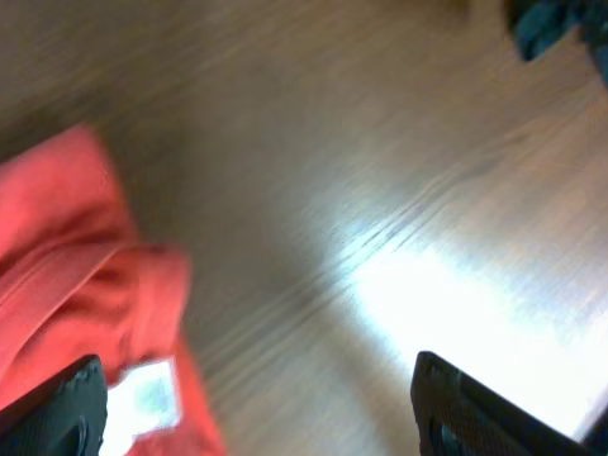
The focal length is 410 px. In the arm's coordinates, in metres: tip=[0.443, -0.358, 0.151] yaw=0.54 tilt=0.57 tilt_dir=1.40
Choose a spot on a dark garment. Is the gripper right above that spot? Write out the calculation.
Dark garment: at (537, 19)
Where the gripper would land: (158, 280)
Offset right in the image ~ 0.320 m
Offset up in the image ~ 0.207 m
Image right, in the arm's axes = (cos(yaw), sin(yaw)) = (cos(0.54), sin(0.54)) = (0.858, 0.514)
Image up, in the arm's axes = (-sin(yaw), cos(yaw)) = (-0.514, 0.858)
Move = offset right * image right + offset up * image up = 0.320 * (0.858, 0.514) + 0.207 * (-0.514, 0.858) = (0.168, 0.342) m
Goal = tip + move = (0.443, -0.358) + (0.168, 0.342) = (0.611, -0.016) m
Distance to move = sqrt(0.168**2 + 0.342**2) = 0.381 m
Lined up (within 0.02 m)? 0.381 >= 0.02, so no
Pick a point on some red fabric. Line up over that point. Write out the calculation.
Red fabric: at (14, 285)
Where the gripper would land: (158, 280)
Offset right in the image ~ -0.069 m
Offset up in the image ~ 0.002 m
Image right, in the arm's axes = (cos(yaw), sin(yaw)) = (cos(0.54), sin(0.54)) = (0.858, 0.514)
Image up, in the arm's axes = (-sin(yaw), cos(yaw)) = (-0.514, 0.858)
Move = offset right * image right + offset up * image up = -0.069 * (0.858, 0.514) + 0.002 * (-0.514, 0.858) = (-0.060, -0.034) m
Goal = tip + move = (0.443, -0.358) + (-0.060, -0.034) = (0.383, -0.392) m
Distance to move = sqrt((-0.060)**2 + (-0.034)**2) = 0.069 m
Lined up to begin with (within 0.02 m)? 0.069 >= 0.02, so no
